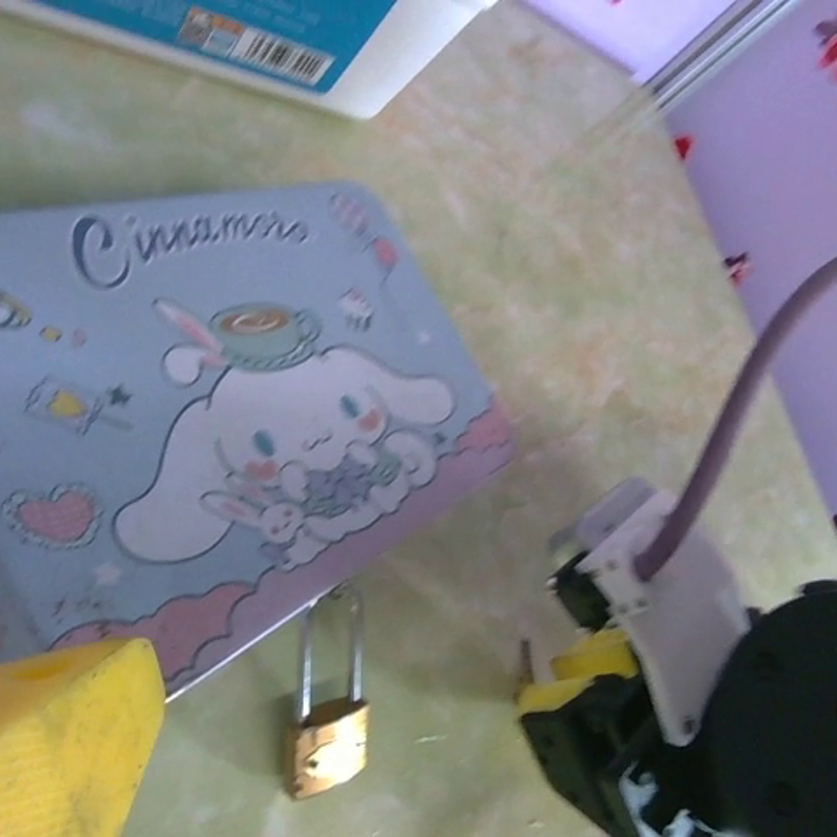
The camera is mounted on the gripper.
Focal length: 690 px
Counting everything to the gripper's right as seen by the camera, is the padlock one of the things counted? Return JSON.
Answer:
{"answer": "no"}
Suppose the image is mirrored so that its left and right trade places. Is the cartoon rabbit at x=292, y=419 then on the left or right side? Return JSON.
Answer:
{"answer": "right"}
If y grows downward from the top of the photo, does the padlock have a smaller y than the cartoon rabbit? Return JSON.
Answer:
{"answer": "no"}
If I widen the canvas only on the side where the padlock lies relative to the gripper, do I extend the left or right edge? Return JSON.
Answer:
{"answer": "left"}
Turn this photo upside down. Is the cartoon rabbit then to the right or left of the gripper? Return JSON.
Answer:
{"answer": "right"}
